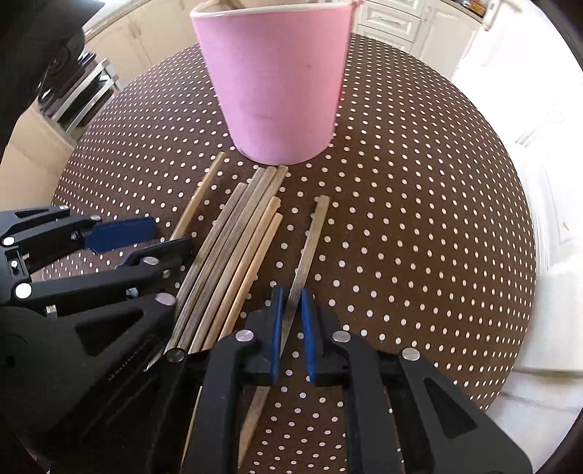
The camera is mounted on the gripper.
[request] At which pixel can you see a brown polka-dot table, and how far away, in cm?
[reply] (418, 218), 14.9 cm
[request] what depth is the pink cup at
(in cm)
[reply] Looks like 9.2 cm.
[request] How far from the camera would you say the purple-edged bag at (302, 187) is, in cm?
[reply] I can't answer that: there isn't a purple-edged bag in the photo.
